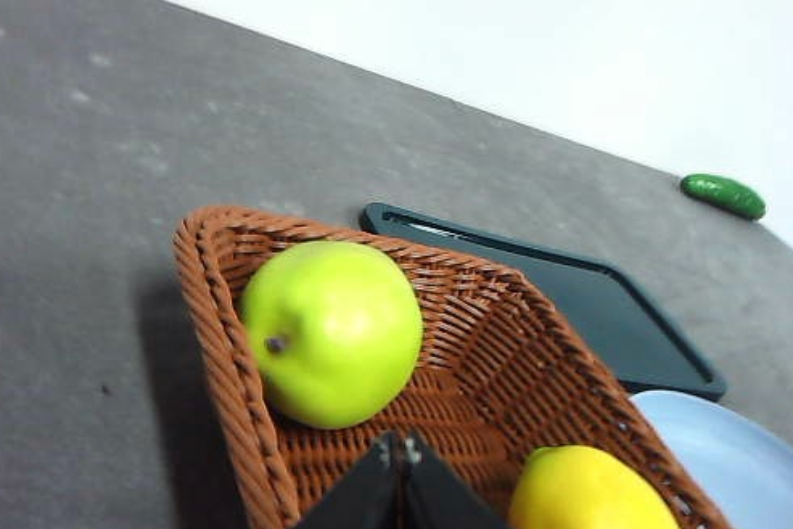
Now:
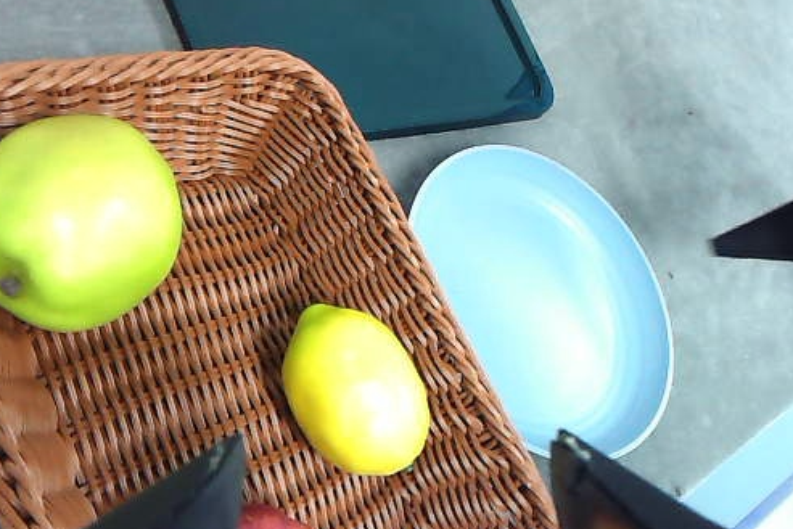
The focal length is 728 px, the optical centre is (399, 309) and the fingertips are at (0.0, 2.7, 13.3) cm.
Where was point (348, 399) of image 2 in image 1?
[600, 518]
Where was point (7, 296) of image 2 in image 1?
[272, 357]
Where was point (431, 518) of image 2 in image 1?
out of view
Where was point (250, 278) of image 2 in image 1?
[462, 450]
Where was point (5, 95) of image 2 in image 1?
[284, 235]
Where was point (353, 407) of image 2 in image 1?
[607, 528]
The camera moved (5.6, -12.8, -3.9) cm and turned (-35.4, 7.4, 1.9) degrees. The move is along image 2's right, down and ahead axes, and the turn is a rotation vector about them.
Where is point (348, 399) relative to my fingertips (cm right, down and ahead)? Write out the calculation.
Match in image 1: (600, 518)
Lens distortion: small
Corrected for the turn = (600, 518) rotated by (35.4, -7.4, -1.9) degrees = (501, 48)
Parallax in y = 48 - 399 = -351 px
Pixels from centre = 48 - 309 = -261 px
Depth = (focal length * move down - pixels from centre * move ahead) / parallax = (728 * (-12.8) - (-261) * (-3.9)) / (-351) = (-9318.4 - 1017.9) / (-351) = -10336.3 / (-351) = 29.4 cm
Right of the camera = (x - centre x) * depth / focal length = (348 - 399) * 29.4 / 728 = -2.1 cm
Down from the camera = (y - centre y) * depth / focal length = (399 - 309) * 29.4 / 728 = 3.6 cm
Offset = (right, down, depth) - fingertips = (-2.1, 3.6, 29.4) - (0.0, 2.7, 13.3) = (-2.1, 0.9, 16.1) cm
Between the fingers? no
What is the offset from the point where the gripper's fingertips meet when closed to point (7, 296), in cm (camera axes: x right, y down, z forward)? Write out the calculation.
Match in image 1: (272, 357)
Lens distortion: small
Corrected for the turn = (272, 357) rotated by (35.4, -7.4, -1.9) degrees = (131, -140)
Parallax in y = -140 - 296 = -436 px
Pixels from centre = -140 - 309 = -449 px
Depth = (focal length * move down - pixels from centre * move ahead) / parallax = (728 * (-12.8) - (-449) * (-3.9)) / (-436) = (-9318.4 - 1751.1) / (-436) = -11069.5 / (-436) = 25.4 cm
Right of the camera = (x - centre x) * depth / focal length = (7 - 399) * 25.4 / 728 = -13.7 cm
Down from the camera = (y - centre y) * depth / focal length = (296 - 309) * 25.4 / 728 = -0.5 cm
Offset = (right, down, depth) - fingertips = (-13.7, -0.5, 25.4) - (0.0, 2.7, 13.3) = (-13.7, -3.2, 12.1) cm
Between the fingers? no
